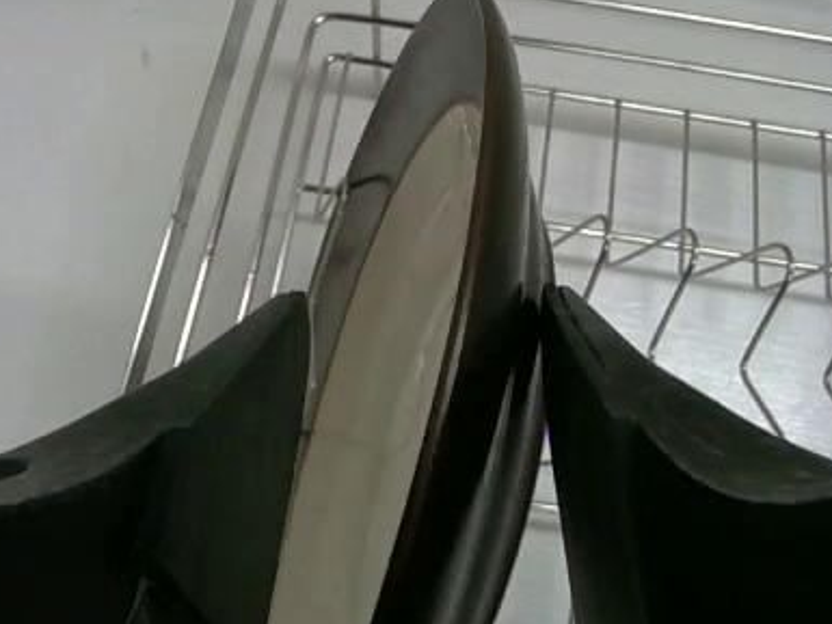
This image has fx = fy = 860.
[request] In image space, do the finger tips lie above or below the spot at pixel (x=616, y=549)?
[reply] above
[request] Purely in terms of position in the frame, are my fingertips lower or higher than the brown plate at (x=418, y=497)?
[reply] higher
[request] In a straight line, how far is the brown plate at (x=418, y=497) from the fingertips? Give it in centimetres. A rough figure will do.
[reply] 4 centimetres
